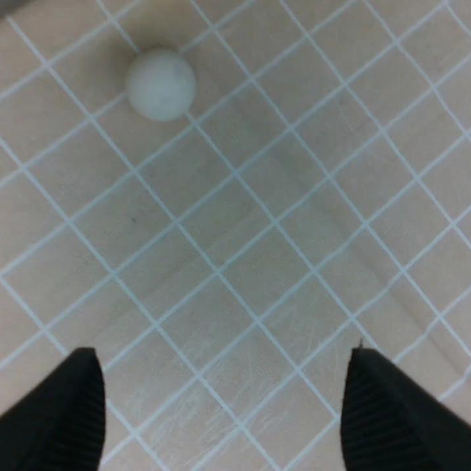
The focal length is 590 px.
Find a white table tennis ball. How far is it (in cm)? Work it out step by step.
Pixel: (159, 76)
Opposite edges: (129, 69), (192, 101)
Size in the image = sqrt((192 - 129)**2 + (101 - 69)**2) = 71 px
True size ~ 3.8 cm
Depth = focal length * true size / size in the image = 590 * 3.8 / 71 = 31.6 cm
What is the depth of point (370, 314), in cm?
37.4
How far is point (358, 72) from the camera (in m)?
0.385
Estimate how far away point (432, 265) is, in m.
0.387
